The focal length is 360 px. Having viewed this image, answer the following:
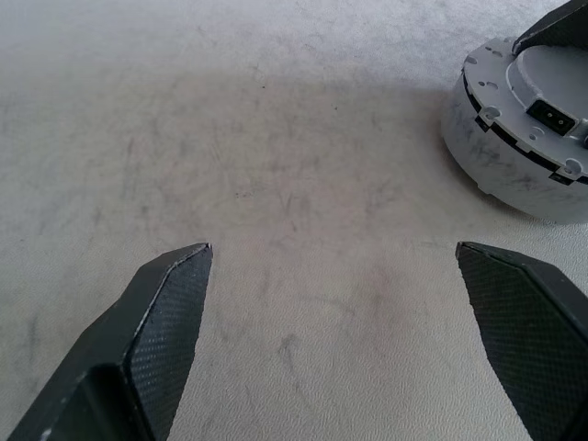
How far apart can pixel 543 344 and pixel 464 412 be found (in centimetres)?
4.6

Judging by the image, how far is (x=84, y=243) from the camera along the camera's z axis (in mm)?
117

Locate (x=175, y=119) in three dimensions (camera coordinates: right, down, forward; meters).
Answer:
(-0.051, -0.044, 0.153)

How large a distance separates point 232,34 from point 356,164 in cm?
10.4

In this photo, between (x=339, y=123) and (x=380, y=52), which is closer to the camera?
(x=339, y=123)

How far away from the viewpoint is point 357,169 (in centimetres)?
15.0

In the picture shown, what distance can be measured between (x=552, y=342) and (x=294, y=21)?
20.3cm

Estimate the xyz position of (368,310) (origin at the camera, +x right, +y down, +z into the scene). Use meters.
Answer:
(0.024, 0.028, 0.115)

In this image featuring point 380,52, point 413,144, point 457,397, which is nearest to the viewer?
point 457,397

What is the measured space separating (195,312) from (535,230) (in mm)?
133

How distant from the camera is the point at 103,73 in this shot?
6.45 inches

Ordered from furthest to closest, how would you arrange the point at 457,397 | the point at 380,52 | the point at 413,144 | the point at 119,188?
the point at 380,52 > the point at 413,144 > the point at 119,188 > the point at 457,397

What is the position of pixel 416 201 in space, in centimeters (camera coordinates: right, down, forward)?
(4.8, -0.9, 14.4)

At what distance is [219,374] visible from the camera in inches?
3.88

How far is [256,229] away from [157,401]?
2.78 inches

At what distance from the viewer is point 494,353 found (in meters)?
0.081

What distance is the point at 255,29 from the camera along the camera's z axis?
0.643 feet

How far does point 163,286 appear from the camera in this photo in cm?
7.1

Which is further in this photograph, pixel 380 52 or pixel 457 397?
pixel 380 52

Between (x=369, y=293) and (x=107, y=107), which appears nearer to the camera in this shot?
(x=369, y=293)

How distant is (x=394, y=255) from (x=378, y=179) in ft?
0.116

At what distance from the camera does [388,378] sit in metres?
0.104

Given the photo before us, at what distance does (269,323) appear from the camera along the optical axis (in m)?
0.109
